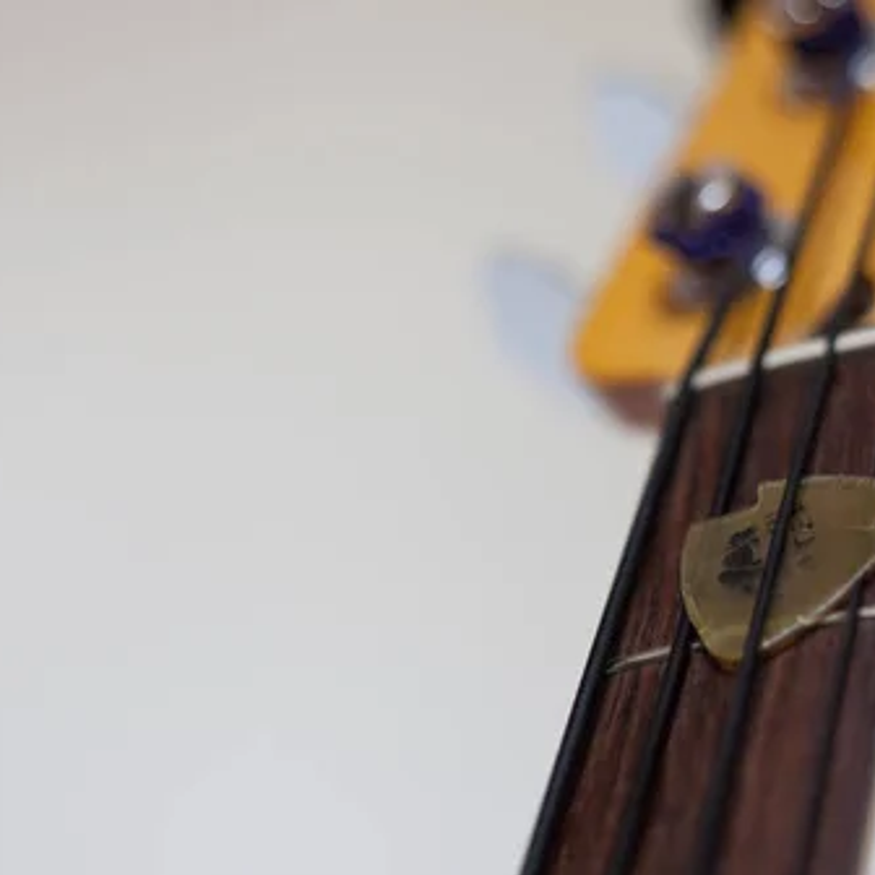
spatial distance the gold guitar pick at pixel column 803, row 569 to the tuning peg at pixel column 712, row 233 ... 85 millimeters
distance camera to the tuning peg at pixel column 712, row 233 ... 391 millimeters
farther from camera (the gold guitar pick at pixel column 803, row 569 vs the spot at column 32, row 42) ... The spot at column 32, row 42
